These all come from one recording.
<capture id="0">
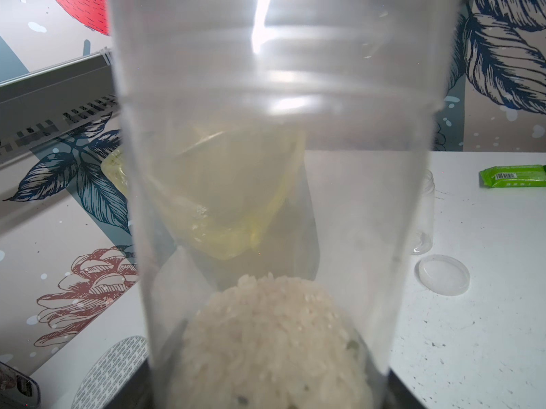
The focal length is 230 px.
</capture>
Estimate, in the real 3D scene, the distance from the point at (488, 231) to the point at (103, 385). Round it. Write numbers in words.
fifty-three centimetres

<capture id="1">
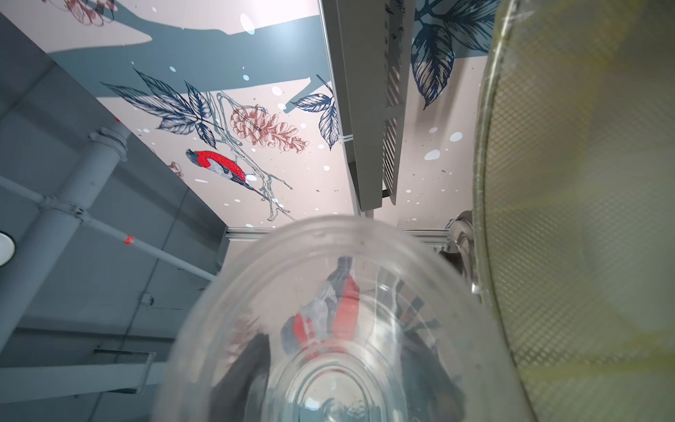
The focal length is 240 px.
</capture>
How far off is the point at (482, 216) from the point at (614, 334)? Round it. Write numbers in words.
eight centimetres

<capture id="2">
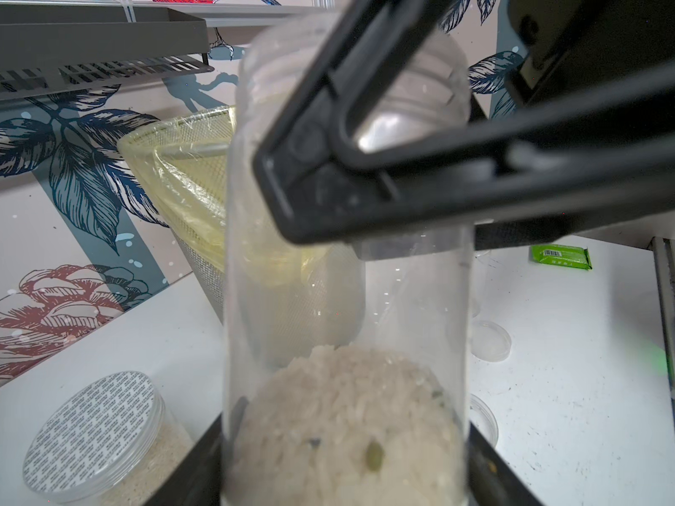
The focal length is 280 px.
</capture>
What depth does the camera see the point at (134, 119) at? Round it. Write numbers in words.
fifty-one centimetres

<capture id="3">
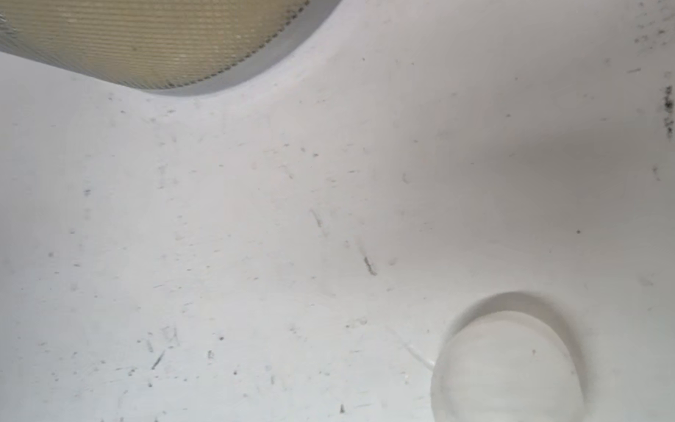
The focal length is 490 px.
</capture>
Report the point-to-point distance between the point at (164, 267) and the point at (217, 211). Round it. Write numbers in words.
four centimetres

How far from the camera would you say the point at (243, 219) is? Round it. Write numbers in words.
twenty-four centimetres

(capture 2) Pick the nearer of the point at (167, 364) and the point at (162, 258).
the point at (167, 364)

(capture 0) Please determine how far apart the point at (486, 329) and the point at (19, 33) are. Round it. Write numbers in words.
eighty-two centimetres

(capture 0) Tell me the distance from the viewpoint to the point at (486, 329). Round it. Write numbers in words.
twenty-seven centimetres

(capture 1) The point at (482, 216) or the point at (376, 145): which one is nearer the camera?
the point at (482, 216)

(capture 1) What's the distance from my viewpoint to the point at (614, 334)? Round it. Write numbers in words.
thirteen centimetres

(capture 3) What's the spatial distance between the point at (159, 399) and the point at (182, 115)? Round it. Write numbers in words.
thirteen centimetres

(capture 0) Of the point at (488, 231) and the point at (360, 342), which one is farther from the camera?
the point at (488, 231)

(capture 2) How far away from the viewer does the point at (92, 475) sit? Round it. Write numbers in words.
nineteen centimetres

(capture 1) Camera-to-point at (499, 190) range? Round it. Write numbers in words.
seventeen centimetres

